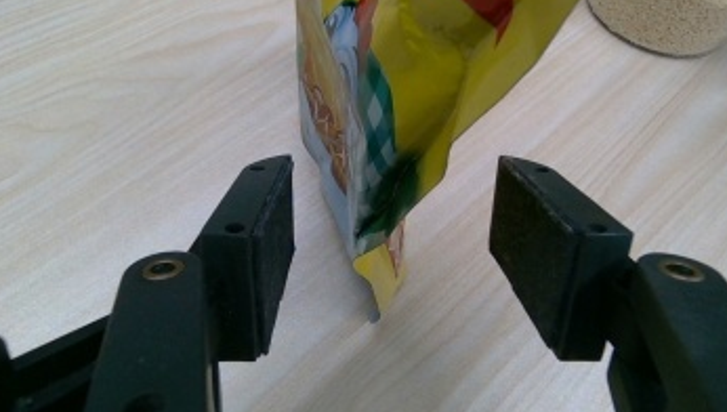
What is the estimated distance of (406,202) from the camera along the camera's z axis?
0.301 feet

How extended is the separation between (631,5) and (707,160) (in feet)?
0.282

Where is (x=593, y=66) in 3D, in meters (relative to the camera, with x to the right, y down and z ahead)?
(0.116, -0.071, 0.227)

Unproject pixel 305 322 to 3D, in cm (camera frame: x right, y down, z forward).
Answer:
(-1.9, 3.8, 15.1)

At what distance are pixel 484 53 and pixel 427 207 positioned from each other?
118 mm

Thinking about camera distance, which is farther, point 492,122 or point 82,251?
point 492,122

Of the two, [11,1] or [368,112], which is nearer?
[368,112]

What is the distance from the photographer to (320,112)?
15.5cm

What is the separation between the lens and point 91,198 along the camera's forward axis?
0.548 ft

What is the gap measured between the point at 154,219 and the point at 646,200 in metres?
0.193

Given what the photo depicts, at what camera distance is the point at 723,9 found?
0.211 m

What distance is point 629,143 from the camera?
202 mm

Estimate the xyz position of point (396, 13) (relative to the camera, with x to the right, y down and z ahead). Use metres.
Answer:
(0.005, -0.031, 0.073)

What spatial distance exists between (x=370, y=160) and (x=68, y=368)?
0.198 ft

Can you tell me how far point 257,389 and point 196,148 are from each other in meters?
0.097

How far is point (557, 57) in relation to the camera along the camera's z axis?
22.8cm

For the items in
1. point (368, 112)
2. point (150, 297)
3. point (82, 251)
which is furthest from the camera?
point (82, 251)

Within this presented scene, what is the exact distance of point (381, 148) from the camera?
8.7cm

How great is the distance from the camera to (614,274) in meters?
0.077

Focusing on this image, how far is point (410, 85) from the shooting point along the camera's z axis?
76 mm

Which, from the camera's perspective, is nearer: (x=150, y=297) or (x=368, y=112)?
(x=150, y=297)

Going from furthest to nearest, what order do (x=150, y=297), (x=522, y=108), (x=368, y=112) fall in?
(x=522, y=108) → (x=368, y=112) → (x=150, y=297)

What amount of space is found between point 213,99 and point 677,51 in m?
0.231
